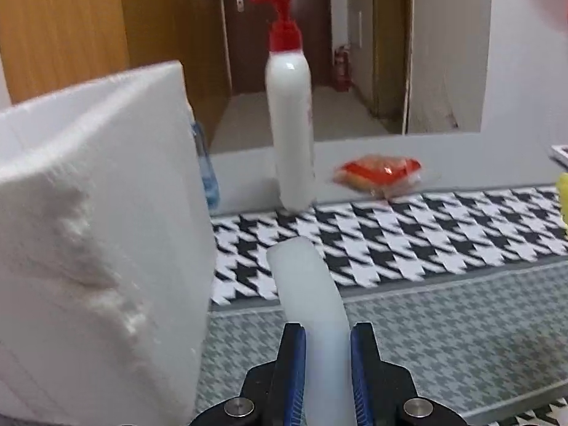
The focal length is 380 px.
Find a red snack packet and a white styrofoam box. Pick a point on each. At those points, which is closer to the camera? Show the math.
Red snack packet: pixel (380, 172), depth ~ 37.3 cm
White styrofoam box: pixel (53, 252), depth ~ 10.1 cm
Depths: 10.1 < 37.3
Answer: white styrofoam box
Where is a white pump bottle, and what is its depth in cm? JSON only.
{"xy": [290, 128], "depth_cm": 30.9}
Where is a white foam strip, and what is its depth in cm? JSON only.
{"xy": [309, 295], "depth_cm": 14.5}
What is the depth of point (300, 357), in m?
0.105
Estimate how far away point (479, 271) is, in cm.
27.8
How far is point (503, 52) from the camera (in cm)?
113.2
